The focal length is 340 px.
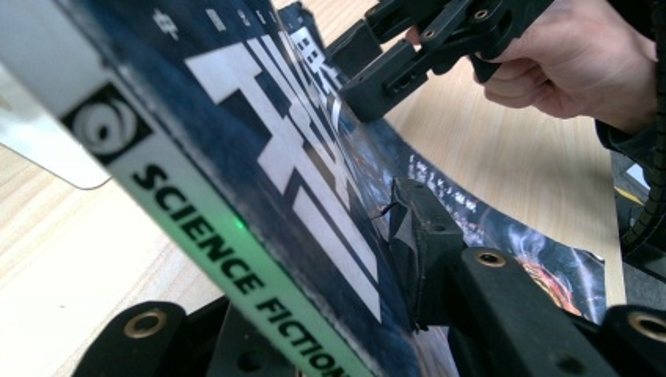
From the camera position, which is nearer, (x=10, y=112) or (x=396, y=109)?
(x=10, y=112)

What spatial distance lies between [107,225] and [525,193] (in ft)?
0.97

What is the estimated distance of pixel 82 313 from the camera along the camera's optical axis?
0.537ft

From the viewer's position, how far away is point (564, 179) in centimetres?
29.5

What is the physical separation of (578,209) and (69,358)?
13.70 inches

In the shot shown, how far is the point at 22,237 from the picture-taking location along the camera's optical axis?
0.18m

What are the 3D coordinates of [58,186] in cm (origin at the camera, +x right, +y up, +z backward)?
(-16.2, 0.2, -20.0)

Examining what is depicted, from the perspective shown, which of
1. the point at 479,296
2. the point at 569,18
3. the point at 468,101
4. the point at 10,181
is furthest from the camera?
the point at 468,101

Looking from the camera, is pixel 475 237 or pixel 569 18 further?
pixel 475 237

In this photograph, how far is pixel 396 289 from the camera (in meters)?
0.09

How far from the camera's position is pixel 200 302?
6.94 inches

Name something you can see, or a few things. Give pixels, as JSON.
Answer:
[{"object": "magazine", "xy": [259, 165]}]

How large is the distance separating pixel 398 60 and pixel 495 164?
17.3 cm

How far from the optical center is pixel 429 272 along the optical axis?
0.264ft

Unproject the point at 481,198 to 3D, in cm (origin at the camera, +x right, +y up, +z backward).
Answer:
(11.4, -0.8, -26.2)

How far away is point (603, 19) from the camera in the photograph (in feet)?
0.59

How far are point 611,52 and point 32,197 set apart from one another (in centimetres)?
33.0

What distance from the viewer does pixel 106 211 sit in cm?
19.7
